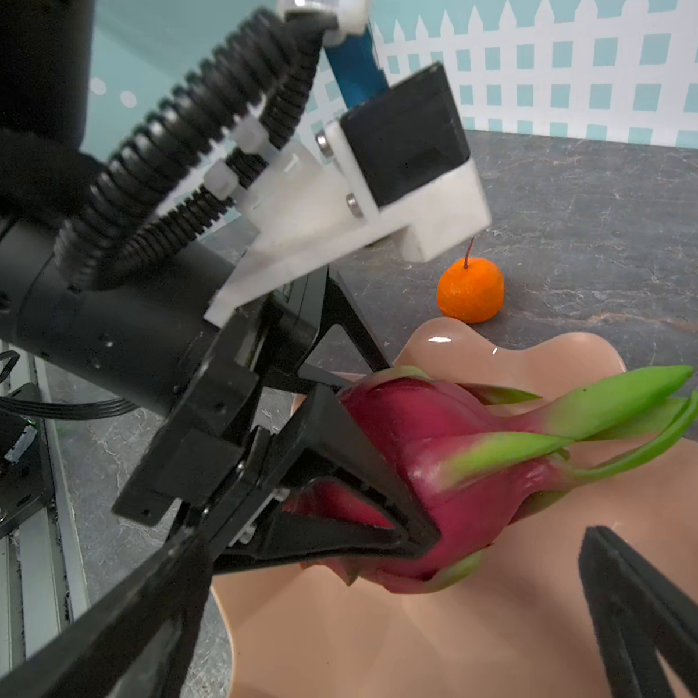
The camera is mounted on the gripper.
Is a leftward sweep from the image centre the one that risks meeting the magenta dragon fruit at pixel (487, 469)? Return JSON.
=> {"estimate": "no"}
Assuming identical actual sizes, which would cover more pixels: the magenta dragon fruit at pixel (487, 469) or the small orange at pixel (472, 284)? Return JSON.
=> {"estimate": "the magenta dragon fruit"}
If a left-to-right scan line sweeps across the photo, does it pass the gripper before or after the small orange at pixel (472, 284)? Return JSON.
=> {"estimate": "before"}
